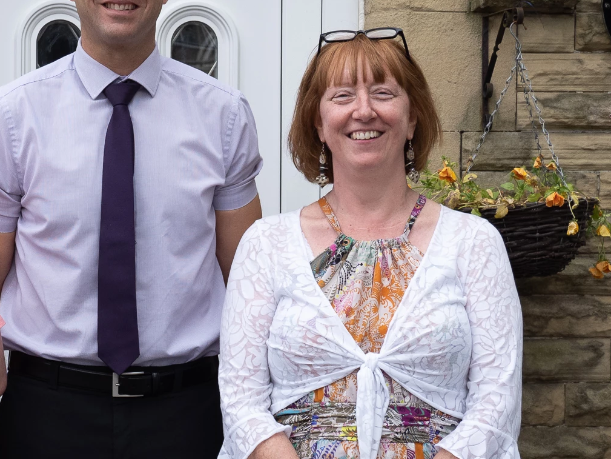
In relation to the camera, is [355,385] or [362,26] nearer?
[355,385]

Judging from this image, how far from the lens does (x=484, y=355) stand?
1.91m

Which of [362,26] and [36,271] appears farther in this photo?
[362,26]

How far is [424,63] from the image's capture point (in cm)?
323

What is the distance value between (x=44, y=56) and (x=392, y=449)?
6.19ft

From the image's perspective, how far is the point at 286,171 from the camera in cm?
331

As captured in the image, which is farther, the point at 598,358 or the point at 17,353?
the point at 598,358

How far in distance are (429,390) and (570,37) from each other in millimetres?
1712

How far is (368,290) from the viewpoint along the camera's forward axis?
1.92 m

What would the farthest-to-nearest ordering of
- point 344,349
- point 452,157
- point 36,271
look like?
point 452,157 → point 36,271 → point 344,349

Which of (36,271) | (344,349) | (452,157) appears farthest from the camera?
(452,157)

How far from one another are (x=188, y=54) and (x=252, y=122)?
970 mm

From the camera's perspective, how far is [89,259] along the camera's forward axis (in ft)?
7.17

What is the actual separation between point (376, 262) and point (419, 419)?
29 cm

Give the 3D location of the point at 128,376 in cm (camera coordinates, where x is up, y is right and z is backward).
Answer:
(-30, -36, -215)

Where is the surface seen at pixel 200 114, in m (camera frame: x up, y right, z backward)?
(0.25, -0.23, -2.34)

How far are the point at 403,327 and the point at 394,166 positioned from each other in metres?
0.33

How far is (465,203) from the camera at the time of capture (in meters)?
2.75

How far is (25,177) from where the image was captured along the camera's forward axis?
87.2 inches

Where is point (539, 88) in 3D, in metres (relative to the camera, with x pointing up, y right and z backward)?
(0.42, 0.69, -3.25)

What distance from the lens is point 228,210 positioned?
7.78ft

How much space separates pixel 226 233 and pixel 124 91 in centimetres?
39

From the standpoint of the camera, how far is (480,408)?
188 centimetres
